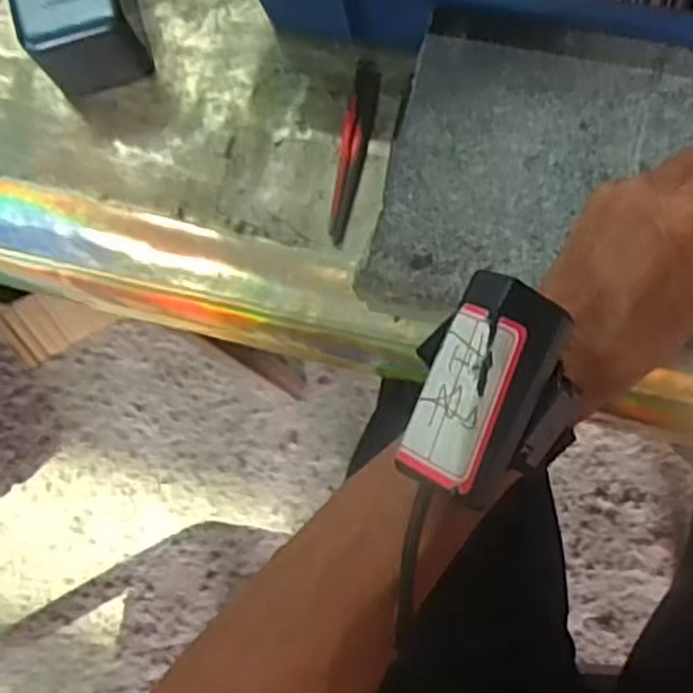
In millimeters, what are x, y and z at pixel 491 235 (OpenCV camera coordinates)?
(69, -52, 360)

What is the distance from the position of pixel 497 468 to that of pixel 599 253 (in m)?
0.090

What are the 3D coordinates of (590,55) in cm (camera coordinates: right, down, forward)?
(12.0, -14.3, 36.9)

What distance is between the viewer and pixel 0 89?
0.464m

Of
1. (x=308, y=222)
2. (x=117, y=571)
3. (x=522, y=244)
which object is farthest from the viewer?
(x=117, y=571)

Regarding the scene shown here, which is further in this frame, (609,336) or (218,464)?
(218,464)

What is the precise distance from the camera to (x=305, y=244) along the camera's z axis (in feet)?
1.412

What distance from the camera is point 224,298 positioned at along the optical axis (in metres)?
0.445

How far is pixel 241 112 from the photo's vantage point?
448mm

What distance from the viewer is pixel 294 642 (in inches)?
10.22

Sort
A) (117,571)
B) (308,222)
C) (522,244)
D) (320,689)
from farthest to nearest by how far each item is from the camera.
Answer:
(117,571) > (308,222) > (522,244) > (320,689)

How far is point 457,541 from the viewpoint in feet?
0.930

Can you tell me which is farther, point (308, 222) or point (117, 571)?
point (117, 571)

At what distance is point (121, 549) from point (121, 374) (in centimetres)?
20.7

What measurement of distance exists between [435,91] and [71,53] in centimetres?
19.7

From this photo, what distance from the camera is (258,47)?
45.4 centimetres

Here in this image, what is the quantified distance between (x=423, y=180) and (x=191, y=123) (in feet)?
0.499

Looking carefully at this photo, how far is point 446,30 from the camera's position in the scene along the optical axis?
381mm

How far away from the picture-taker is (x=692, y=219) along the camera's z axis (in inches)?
9.79

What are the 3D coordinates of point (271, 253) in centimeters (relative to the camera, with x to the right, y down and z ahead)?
(-3.9, -5.1, 43.3)

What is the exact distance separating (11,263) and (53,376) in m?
0.566

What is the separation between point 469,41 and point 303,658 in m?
0.290
